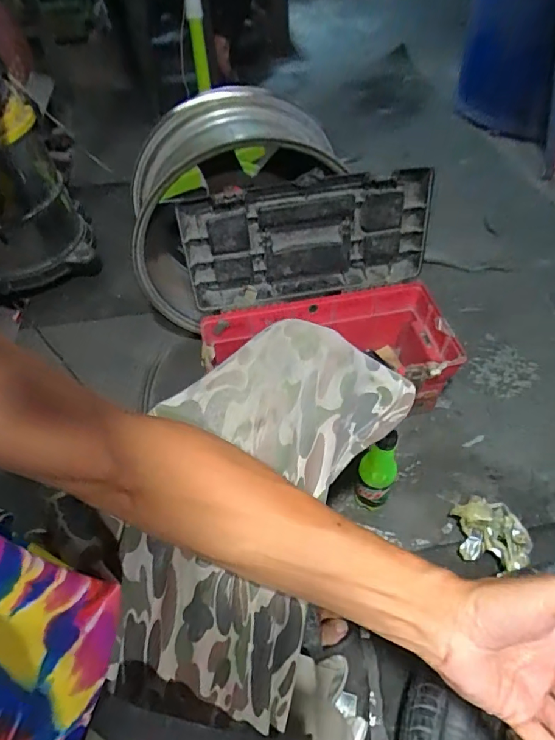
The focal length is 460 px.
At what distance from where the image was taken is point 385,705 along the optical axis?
60.5cm

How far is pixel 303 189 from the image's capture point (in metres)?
0.76

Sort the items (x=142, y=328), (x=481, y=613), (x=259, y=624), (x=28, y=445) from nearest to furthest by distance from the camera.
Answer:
(x=28, y=445)
(x=481, y=613)
(x=259, y=624)
(x=142, y=328)

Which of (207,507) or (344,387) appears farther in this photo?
(344,387)

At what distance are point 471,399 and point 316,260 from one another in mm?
407

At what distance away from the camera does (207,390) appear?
0.40 m

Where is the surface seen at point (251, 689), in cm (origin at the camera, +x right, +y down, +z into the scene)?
(-1.9, 23.2, 33.3)

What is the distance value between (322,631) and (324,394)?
417mm

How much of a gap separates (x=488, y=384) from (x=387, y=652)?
0.54 meters

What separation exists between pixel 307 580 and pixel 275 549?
30mm

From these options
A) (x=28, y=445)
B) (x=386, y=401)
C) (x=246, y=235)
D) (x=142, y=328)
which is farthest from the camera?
(x=142, y=328)

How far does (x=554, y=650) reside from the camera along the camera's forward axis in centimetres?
32.1

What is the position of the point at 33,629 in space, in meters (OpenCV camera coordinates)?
(-0.127, 0.135, 0.240)

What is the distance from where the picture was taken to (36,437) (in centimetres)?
25.1

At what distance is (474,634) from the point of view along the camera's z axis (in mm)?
294

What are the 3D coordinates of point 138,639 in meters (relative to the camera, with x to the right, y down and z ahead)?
(-0.101, 0.196, 0.335)

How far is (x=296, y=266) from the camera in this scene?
825 millimetres

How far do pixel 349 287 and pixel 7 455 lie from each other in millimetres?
703

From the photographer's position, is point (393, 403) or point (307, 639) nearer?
point (393, 403)

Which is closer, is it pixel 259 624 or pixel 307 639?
pixel 259 624

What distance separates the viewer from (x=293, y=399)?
37.1cm

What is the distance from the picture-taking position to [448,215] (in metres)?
1.24

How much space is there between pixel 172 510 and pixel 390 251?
2.251 feet
